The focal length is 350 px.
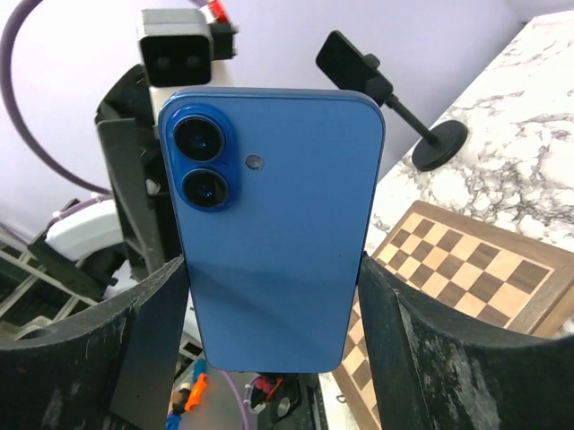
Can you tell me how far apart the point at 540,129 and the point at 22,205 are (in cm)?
98.5

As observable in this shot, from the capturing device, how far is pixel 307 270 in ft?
0.463

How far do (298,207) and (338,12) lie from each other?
70.2 centimetres

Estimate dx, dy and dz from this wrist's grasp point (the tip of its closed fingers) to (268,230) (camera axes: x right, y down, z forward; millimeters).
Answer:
(-2, -15, -19)

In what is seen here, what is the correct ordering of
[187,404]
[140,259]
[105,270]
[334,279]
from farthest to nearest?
[187,404], [105,270], [140,259], [334,279]

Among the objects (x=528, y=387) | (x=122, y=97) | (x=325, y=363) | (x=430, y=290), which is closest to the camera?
(x=528, y=387)

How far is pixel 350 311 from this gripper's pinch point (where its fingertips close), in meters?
0.041

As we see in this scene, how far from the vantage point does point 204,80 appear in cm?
23.3

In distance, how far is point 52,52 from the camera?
66.2 centimetres

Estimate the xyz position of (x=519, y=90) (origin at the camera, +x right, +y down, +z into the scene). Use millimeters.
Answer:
(381, -208, 575)

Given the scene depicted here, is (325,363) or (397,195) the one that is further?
(397,195)

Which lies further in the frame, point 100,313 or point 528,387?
point 100,313

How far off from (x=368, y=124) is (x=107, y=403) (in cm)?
9.9

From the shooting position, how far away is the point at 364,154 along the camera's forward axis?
113 mm

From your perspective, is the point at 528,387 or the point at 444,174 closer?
the point at 528,387

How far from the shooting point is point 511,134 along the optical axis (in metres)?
0.528

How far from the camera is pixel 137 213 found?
19.7 centimetres

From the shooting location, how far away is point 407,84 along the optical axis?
2.465 feet

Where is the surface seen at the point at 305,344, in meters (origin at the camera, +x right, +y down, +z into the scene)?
(0.008, 0.061, 0.169)

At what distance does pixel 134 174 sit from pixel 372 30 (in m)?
0.668

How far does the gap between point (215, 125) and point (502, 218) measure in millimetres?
457

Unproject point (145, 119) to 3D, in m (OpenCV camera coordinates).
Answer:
(-0.116, -0.079, 0.283)

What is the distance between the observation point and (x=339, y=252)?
5.32 inches

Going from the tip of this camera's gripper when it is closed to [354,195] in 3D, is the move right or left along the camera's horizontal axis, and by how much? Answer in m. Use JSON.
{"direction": "right", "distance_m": 0.028}

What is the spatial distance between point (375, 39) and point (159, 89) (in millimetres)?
616

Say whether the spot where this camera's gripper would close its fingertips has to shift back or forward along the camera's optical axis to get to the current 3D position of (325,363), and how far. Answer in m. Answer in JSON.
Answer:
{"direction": "forward", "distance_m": 0.030}

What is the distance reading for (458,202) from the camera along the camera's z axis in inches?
21.12
